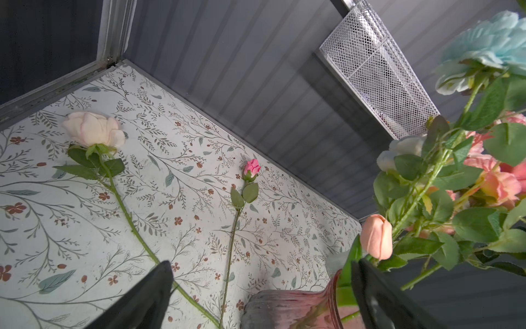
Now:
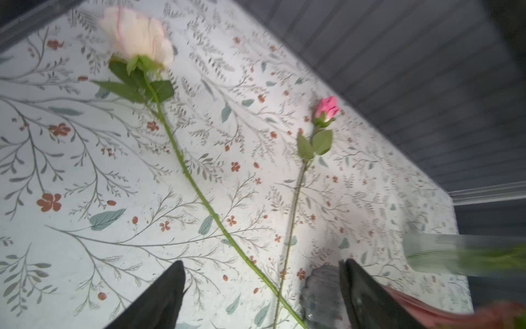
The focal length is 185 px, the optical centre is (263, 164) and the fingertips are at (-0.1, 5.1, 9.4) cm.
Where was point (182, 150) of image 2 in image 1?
[130, 212]
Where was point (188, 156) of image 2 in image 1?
[136, 217]
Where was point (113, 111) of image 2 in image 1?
[68, 188]
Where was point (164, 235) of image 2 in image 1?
[112, 289]
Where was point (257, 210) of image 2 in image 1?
[198, 255]
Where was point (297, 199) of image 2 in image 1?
[233, 241]
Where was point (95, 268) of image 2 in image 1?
out of view
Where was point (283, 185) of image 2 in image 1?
[221, 230]
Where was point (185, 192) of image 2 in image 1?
[133, 247]
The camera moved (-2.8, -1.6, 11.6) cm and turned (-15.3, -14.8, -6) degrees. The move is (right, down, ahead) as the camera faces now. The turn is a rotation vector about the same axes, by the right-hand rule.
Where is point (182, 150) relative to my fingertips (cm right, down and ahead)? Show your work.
Same point in image 1: (130, 212)
Lens distortion: small
Without the rotation = (130, 212) rotated by (15.3, 14.8, 6) degrees = (193, 149)
Shift in x = 193 - 182 = 11 px
Pixels from centre = 193 - 263 = -70 px
Depth = (focal length * move right - pixels from centre * move ahead) / shift = (185 * (-2.8) - (-70) * 11.6) / 11 = (-518 - (-812)) / 11 = 294 / 11 = 26.7 cm
Right of the camera = (x - centre x) * depth / focal length = (182 - 263) * 26.7 / 185 = -11.7 cm
Down from the camera = (y - centre y) * depth / focal length = (150 - 164) * 26.7 / 185 = -2.0 cm
From the fingertips = (right, down, depth) - fingertips = (-11.7, -2.0, 26.7) - (-0.1, 5.1, 9.4) = (-11.6, -7.1, 17.3) cm
Would closing now pinch that exact spot? no
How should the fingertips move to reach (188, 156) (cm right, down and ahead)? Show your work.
Same point in image 1: (136, 217)
Lens distortion: small, but non-square pixels can throw off triangulation
Depth ~ 26.8 cm
Right of the camera = (x - centre x) * depth / focal length = (188 - 263) * 26.8 / 185 = -10.9 cm
Down from the camera = (y - centre y) * depth / focal length = (156 - 164) * 26.8 / 185 = -1.2 cm
From the fingertips = (right, down, depth) - fingertips = (-10.9, -1.2, 26.8) - (-0.1, 5.1, 9.4) = (-10.8, -6.3, 17.4) cm
Would closing now pinch that exact spot? no
